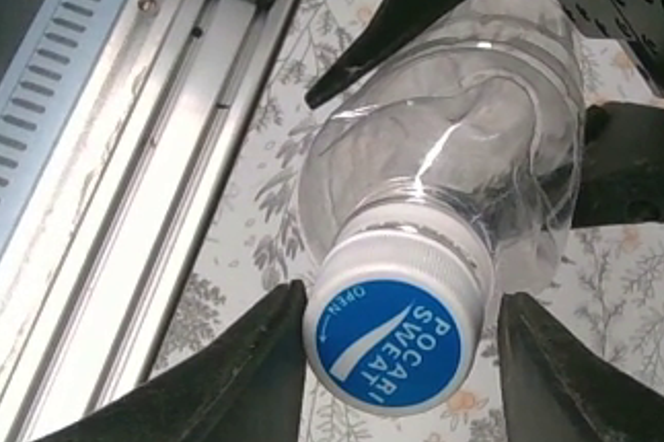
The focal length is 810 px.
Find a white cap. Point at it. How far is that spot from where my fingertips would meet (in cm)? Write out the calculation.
Where the fingertips would meet: pixel (401, 308), depth ≈ 14.9 cm
White cap: pixel (399, 295), depth ≈ 13.0 cm
Ahead = object depth − fingertip depth = 13.0 − 14.9 = -1.9 cm
Right of the fingertips ≈ 0.0 cm
Down from the fingertips ≈ -0.5 cm
Straight-line distance = √(ahead² + right² + down²) = √((-1.9)² + 0.0² + (-0.5)²) = 2.0 cm
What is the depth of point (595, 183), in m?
0.20
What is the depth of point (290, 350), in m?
0.13
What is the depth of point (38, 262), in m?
0.42
